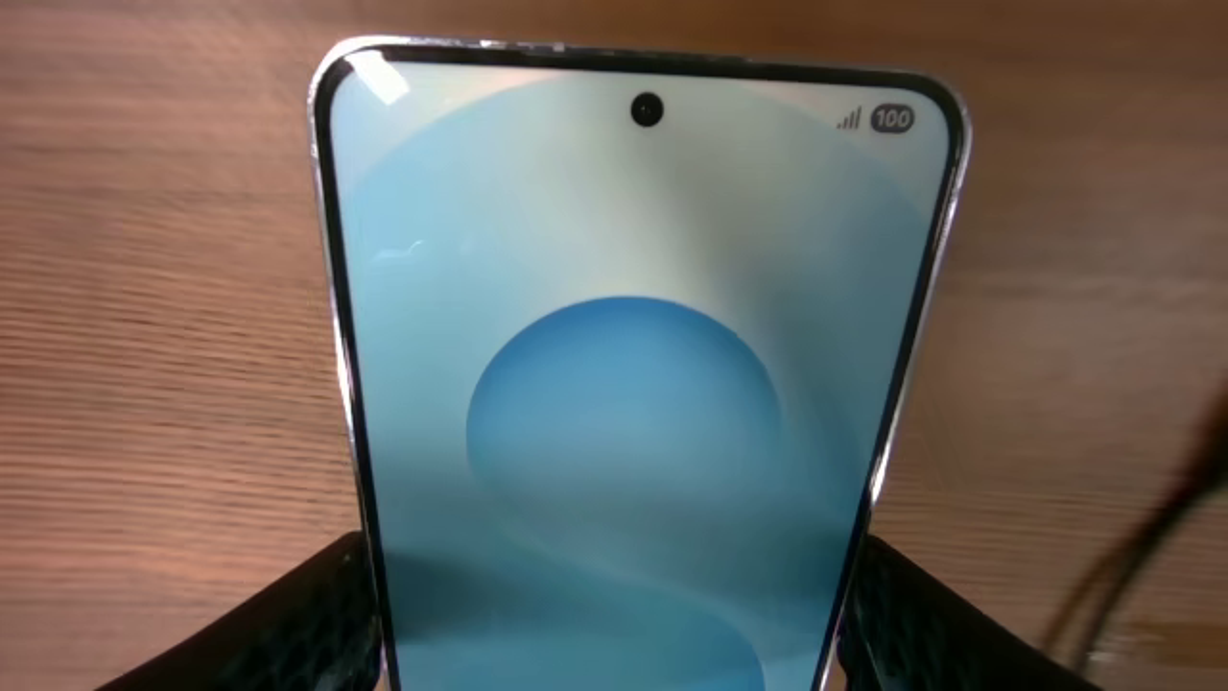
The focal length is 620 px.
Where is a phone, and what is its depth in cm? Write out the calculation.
Location: (637, 227)
Opposite edges: (338, 364), (906, 364)
Size in pixels = 906 - 338 = 568 px
Actual size ≈ 6.9 cm
Depth = focal length × actual size / size in pixels = 620 × 6.9 / 568 = 7.5 cm
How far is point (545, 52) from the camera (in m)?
0.064
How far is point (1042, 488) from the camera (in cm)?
16.3
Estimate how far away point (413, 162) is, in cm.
6.5
